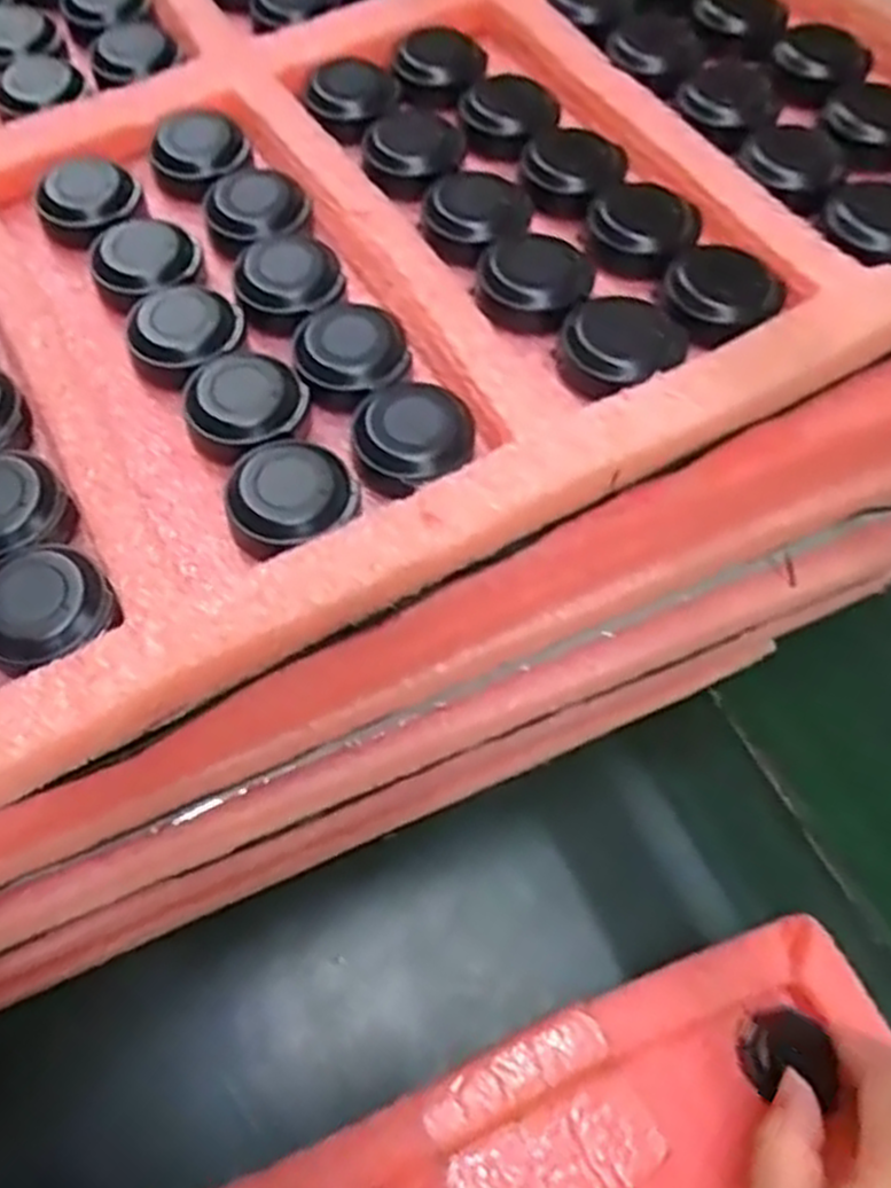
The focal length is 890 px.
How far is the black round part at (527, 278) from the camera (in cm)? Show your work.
Endpoints: (475, 282), (594, 282)
Physical size ≈ 3.2 cm
Apparent size = 594 − 475 = 119 px
Distance = focal length × physical size ÷ apparent size = 890 × 3.2 ÷ 119 = 23.9 cm
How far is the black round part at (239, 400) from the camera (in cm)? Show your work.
Endpoints: (190, 435), (305, 385)
Physical size ≈ 3.1 cm
Apparent size = √((305 − 190)² + (435 − 385)²) = 125 px
Distance = focal length × physical size ÷ apparent size = 890 × 3.1 ÷ 125 = 22.1 cm
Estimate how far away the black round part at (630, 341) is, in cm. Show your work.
Endpoints: (556, 345), (689, 345)
Physical size ≈ 3.4 cm
Apparent size = 689 − 556 = 133 px
Distance = focal length × physical size ÷ apparent size = 890 × 3.4 ÷ 133 = 22.8 cm
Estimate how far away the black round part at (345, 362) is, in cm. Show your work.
Endpoints: (303, 381), (396, 321)
Physical size ≈ 2.8 cm
Apparent size = √((396 − 303)² + (381 − 321)²) = 111 px
Distance = focal length × physical size ÷ apparent size = 890 × 2.8 ÷ 111 = 22.5 cm
